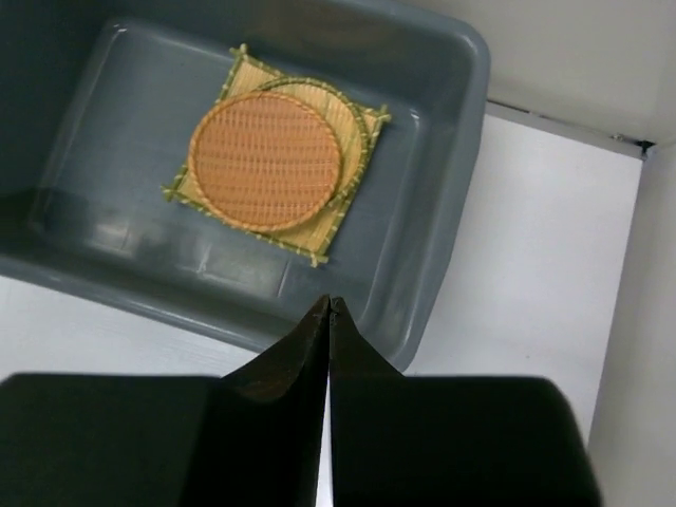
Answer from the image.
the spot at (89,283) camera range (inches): 14.8
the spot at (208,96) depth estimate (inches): 21.3
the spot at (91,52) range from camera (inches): 20.9
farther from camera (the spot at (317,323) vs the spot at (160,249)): spot at (160,249)
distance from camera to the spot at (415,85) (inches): 19.9
